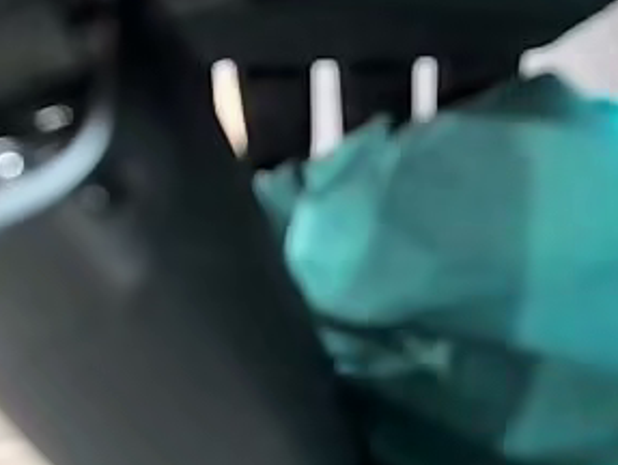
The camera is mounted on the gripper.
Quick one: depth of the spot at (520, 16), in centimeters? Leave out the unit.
6.0

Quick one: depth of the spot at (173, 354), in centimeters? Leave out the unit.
6.3

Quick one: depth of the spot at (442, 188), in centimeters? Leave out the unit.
9.2

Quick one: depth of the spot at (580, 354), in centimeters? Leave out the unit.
9.2

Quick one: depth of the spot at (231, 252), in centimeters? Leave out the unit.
6.2

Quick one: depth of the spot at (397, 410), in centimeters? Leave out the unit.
9.6

